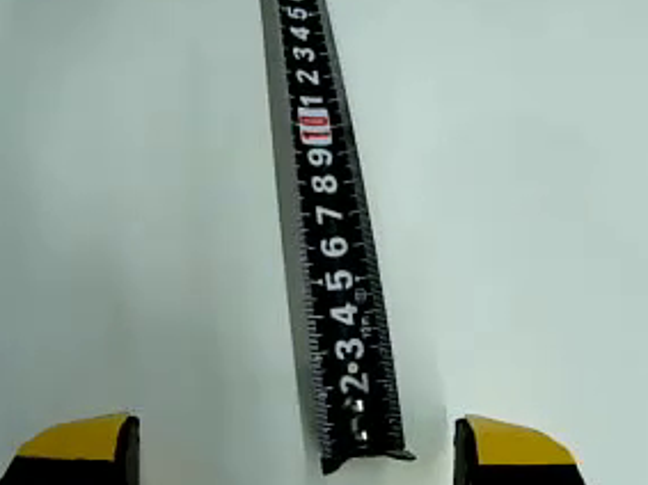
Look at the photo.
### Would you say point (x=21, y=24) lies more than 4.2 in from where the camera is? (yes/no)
yes

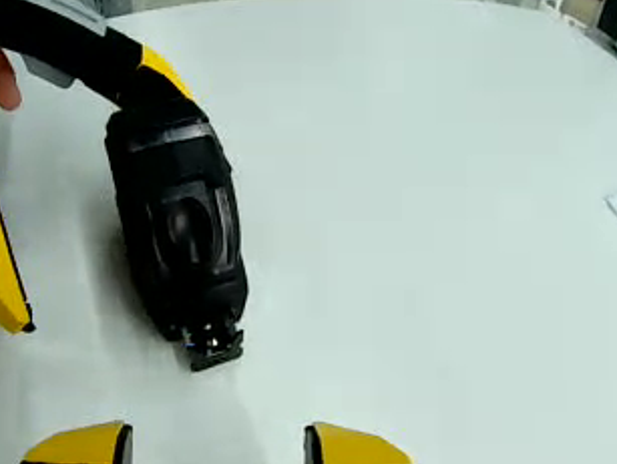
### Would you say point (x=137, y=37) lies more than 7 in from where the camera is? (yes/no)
yes

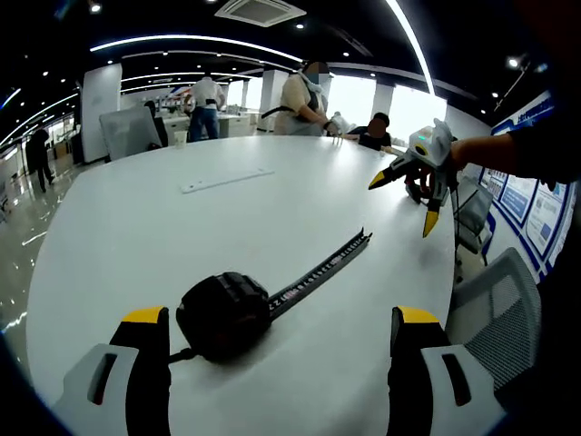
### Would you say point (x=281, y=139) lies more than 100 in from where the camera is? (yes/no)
no

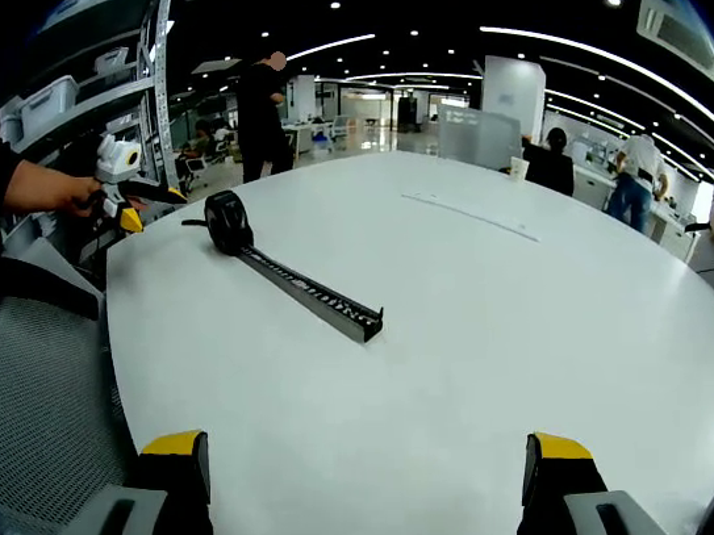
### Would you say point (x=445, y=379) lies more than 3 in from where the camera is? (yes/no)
yes

